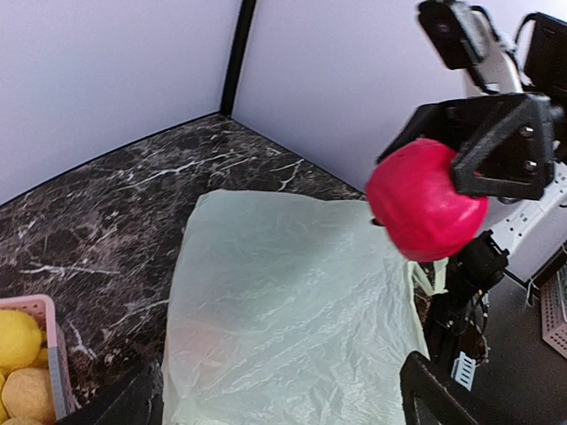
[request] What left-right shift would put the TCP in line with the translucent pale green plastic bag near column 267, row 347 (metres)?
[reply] 0.014m left
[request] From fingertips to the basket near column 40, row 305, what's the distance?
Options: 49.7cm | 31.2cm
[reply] 31.2cm
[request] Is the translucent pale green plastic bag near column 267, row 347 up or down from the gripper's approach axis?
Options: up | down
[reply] down
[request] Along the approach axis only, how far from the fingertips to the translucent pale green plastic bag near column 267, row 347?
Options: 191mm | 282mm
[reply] 191mm
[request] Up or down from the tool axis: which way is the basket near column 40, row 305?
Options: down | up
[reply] down
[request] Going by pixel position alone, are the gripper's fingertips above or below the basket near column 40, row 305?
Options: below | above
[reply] below
